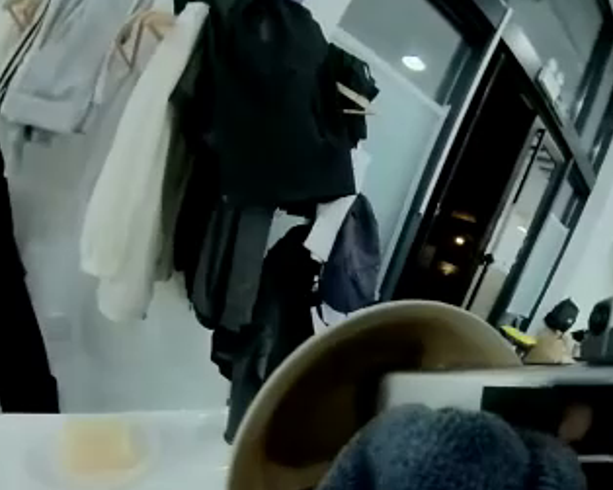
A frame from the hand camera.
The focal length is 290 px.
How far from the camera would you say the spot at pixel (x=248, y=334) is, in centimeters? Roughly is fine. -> approx. 35 centimeters
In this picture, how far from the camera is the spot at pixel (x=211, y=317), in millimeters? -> approx. 778 millimeters
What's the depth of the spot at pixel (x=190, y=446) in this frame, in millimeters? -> approx. 345 millimeters
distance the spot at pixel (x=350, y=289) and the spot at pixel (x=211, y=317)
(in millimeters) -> approx. 390 millimeters
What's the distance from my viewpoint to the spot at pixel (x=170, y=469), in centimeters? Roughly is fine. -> approx. 30 centimeters
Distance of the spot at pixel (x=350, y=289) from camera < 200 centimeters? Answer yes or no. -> yes
